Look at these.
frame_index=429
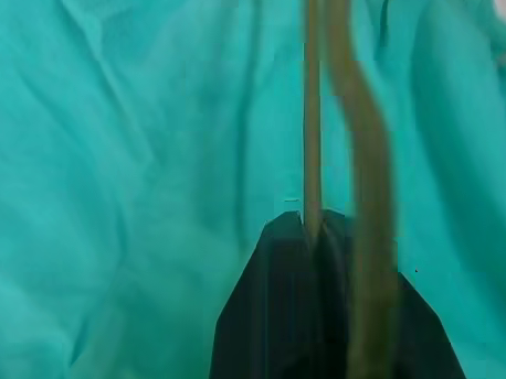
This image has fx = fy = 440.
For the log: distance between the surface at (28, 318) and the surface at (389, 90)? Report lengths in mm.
184mm

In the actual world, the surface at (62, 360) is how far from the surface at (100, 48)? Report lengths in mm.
147mm

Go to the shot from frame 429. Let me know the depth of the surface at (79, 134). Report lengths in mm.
198mm

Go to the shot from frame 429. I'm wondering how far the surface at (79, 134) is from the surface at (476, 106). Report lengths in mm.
183mm

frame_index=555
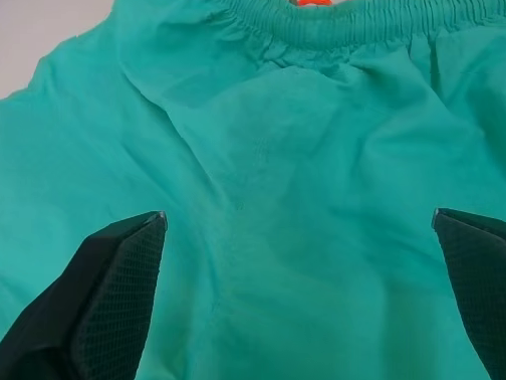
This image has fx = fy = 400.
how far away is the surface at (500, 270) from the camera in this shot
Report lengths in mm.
74mm

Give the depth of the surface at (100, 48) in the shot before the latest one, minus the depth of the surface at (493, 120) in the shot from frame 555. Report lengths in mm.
53mm

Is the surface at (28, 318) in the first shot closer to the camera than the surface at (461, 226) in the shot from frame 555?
no

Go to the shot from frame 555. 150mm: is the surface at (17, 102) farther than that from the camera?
yes

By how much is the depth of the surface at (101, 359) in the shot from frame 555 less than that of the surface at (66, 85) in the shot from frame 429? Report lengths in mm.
146mm

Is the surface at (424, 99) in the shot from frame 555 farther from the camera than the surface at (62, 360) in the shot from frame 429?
yes

